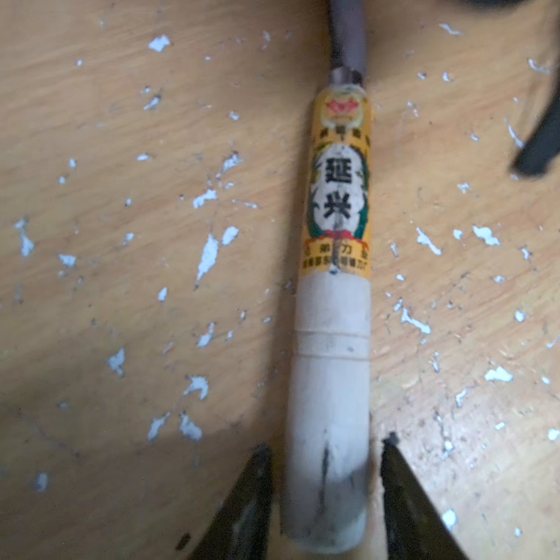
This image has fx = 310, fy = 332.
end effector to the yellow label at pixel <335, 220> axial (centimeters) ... 3
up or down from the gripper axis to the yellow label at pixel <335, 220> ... up
